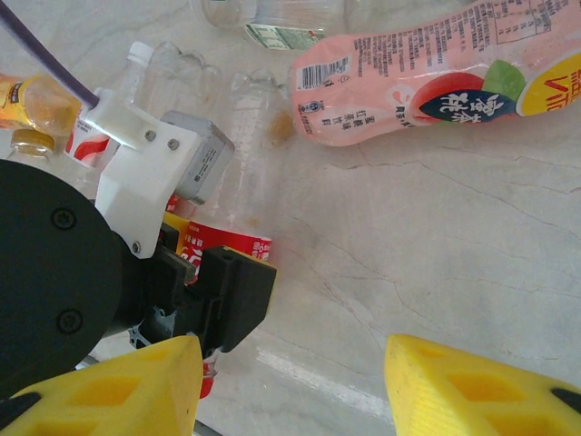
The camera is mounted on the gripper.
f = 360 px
Q1. Determine the left-right offset of the small orange bottle at (27,101) from the fingertips.
A) 269 mm left
B) 269 mm right
A1. A

Q2. How far should the end effector advance along its axis to be level with the small orange bottle at (27,101)?
A) 77 mm
B) 155 mm
C) 310 mm
D) 621 mm
A2. C

Q3. how far is the small orange bottle at (27,101) off the gripper line vertically in the hand cam
A) 21 mm up
B) 21 mm down
A3. A

